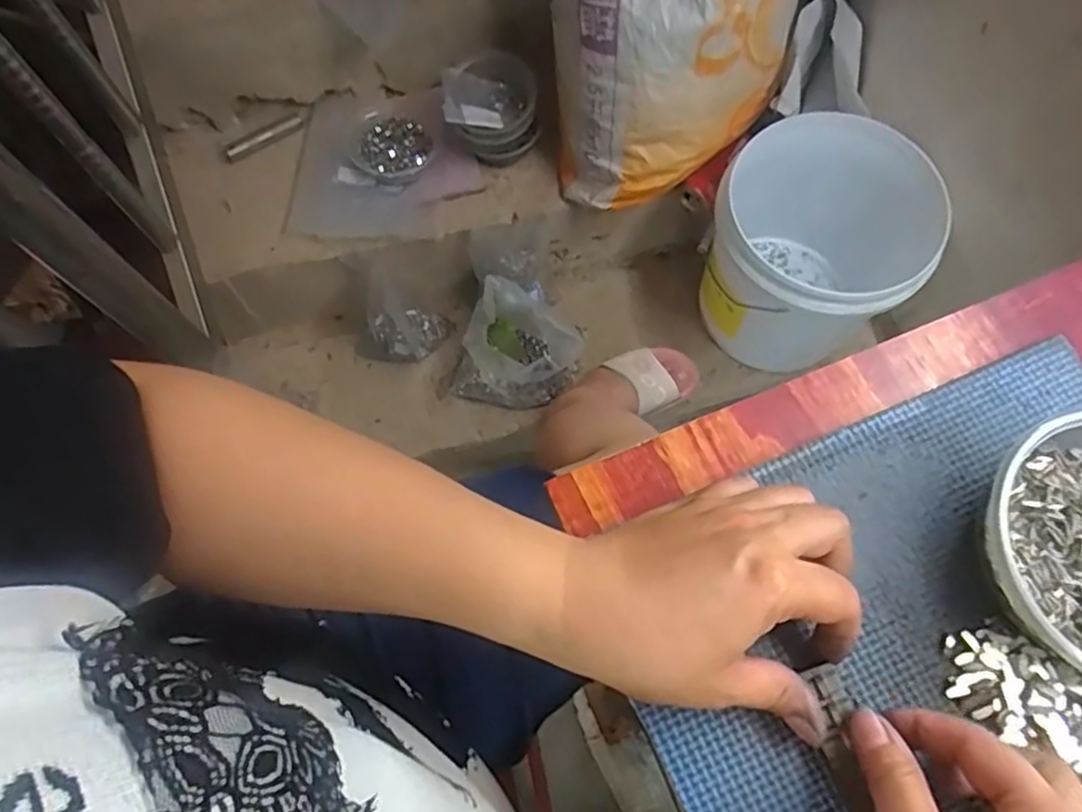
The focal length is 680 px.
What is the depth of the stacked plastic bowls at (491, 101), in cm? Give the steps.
Edge pixels: (492, 50), (492, 166)
True size ≈ 15.6 cm
Size in the image = 166 - 50 = 116 px
Distance from the camera = focal length · true size / size in the image = 680 · 15.6 / 116 = 91.4 cm
